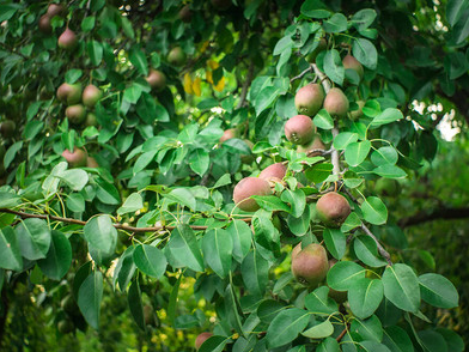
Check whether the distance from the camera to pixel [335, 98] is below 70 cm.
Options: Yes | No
No
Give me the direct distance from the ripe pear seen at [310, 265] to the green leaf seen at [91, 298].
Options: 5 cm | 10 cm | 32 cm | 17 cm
32 cm
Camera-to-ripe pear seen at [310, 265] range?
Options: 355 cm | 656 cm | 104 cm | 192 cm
104 cm
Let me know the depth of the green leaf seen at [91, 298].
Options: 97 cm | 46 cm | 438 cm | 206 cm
97 cm
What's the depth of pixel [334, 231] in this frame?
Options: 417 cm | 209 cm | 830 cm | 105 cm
105 cm
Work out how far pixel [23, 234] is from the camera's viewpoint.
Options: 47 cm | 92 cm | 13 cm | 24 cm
92 cm
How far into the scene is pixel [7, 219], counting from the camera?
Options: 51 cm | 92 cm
92 cm
